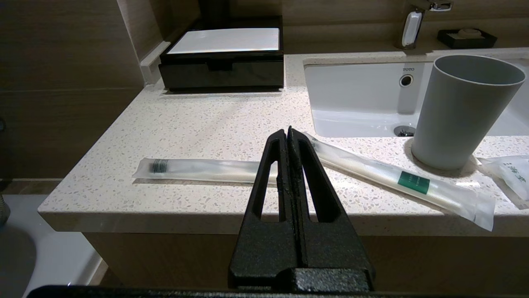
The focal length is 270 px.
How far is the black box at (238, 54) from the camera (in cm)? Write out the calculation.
Real size ~ 20.9 cm
Opposite edges: (160, 58), (282, 53)
Apparent size = sqrt((282 - 160)**2 + (58 - 53)**2) = 122 px
Depth = focal length * real size / apparent size = 270 * 20.9 / 122 = 46.3 cm
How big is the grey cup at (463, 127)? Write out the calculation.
Real size ~ 12.3 cm
Opposite edges: (453, 169), (483, 56)
Apparent size = sqrt((483 - 453)**2 + (169 - 56)**2) = 117 px
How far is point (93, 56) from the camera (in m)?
0.493
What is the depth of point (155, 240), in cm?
33.2
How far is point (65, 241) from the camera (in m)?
0.534
